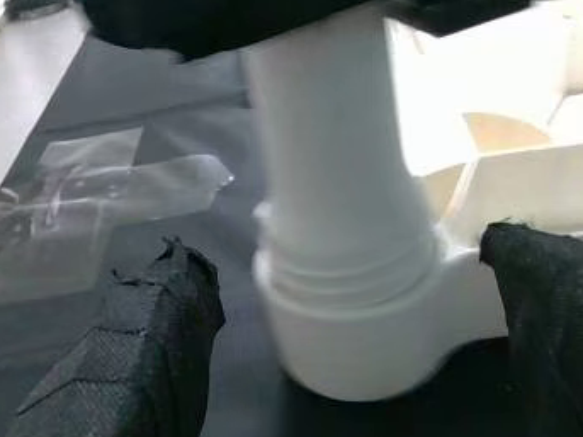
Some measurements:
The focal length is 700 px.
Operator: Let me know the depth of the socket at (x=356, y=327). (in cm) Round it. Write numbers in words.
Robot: Twenty centimetres
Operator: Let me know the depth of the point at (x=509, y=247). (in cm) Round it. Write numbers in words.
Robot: Ten centimetres
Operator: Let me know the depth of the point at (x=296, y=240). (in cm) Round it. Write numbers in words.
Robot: Twenty centimetres
